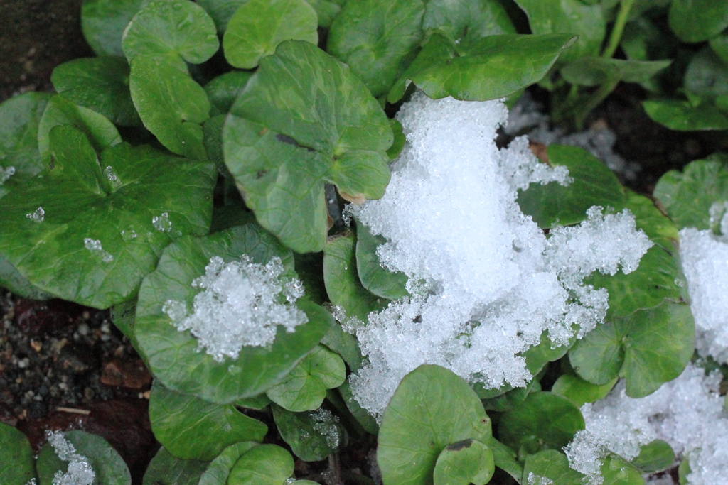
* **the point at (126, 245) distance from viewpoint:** 16.5 cm.
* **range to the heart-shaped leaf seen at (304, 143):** 16.6 cm.
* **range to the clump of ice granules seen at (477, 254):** 18.7 cm.
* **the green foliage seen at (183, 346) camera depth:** 16.2 cm.
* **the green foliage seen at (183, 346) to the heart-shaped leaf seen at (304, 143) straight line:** 4.5 cm.
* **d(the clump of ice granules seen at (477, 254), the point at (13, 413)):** 11.2 cm.
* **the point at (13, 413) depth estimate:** 19.7 cm.
